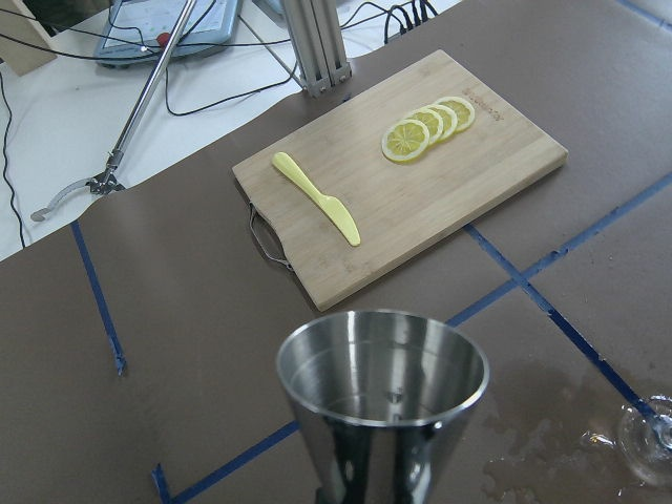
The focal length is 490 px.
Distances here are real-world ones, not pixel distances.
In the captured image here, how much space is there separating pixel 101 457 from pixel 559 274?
49.4 centimetres

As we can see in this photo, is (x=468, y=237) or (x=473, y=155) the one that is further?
(x=473, y=155)

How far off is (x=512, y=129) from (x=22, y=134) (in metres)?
0.903

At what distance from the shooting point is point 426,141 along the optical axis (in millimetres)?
580

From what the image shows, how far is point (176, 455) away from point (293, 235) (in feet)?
0.836

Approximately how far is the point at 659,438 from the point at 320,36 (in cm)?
56.1

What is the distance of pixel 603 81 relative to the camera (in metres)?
0.611

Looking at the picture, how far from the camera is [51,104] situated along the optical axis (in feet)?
3.213

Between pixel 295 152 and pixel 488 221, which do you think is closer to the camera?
pixel 488 221

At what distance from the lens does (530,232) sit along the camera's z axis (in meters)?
0.524

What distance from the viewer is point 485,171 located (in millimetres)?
556

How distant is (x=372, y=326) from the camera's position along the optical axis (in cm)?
22.7

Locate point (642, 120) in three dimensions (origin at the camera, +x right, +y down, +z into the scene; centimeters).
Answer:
(35.9, -15.8, 57.1)

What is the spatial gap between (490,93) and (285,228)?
31.0 cm

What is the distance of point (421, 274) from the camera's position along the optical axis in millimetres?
523

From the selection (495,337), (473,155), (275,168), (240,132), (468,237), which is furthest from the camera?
(240,132)

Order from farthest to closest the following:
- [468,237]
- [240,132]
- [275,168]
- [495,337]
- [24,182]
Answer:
[24,182] > [240,132] > [275,168] > [468,237] > [495,337]

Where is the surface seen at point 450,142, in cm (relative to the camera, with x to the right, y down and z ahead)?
(13.7, -13.5, 58.6)

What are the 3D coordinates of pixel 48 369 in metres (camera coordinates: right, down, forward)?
(-0.323, 0.128, 0.546)

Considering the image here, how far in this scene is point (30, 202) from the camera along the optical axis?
84.5cm

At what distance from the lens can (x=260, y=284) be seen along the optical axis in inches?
21.75

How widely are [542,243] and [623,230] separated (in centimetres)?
8.2

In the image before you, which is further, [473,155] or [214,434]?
[473,155]
